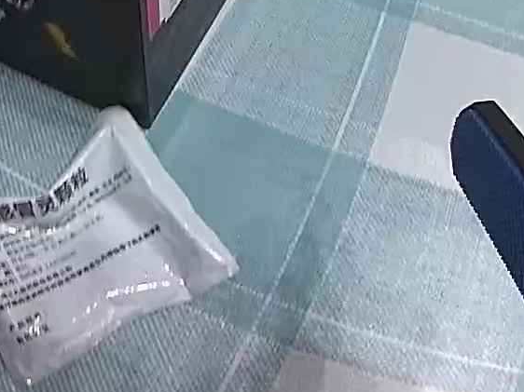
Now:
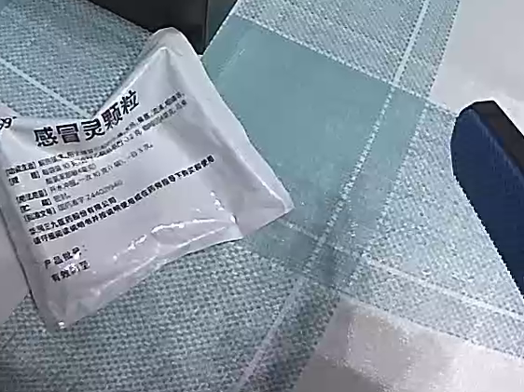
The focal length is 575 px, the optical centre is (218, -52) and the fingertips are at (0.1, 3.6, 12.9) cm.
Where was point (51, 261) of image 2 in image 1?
[15, 325]
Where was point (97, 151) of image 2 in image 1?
[52, 224]
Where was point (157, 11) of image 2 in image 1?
[103, 91]
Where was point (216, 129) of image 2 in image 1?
[161, 201]
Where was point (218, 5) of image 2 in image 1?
[159, 84]
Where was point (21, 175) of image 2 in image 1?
out of view
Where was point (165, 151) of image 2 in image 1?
[115, 222]
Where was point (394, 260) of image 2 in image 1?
[339, 313]
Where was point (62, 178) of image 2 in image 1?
[22, 250]
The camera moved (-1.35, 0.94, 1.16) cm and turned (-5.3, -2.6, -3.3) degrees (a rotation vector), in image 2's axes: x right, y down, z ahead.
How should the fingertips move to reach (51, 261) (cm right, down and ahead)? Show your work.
In image 1: (15, 325)
Lens distortion: too large to triangulate
Estimated depth ≈ 13.2 cm
Right of the camera ≈ -4.5 cm
Down from the camera ≈ 8.4 cm
From the fingertips = (right, down, depth) − fingertips = (-4.5, 8.4, 13.2) − (0.1, 3.6, 12.9) = (-4.6, 4.8, 0.3) cm
Is that point where the fingertips would close? no
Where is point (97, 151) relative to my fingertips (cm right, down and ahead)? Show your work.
In image 1: (52, 224)
Lens distortion: too large to triangulate
Estimated depth ≈ 15.4 cm
Right of the camera ≈ -3.5 cm
Down from the camera ≈ 5.8 cm
From the fingertips = (right, down, depth) − fingertips = (-3.5, 5.8, 15.4) − (0.1, 3.6, 12.9) = (-3.6, 2.2, 2.5) cm
Is that point where the fingertips would close? no
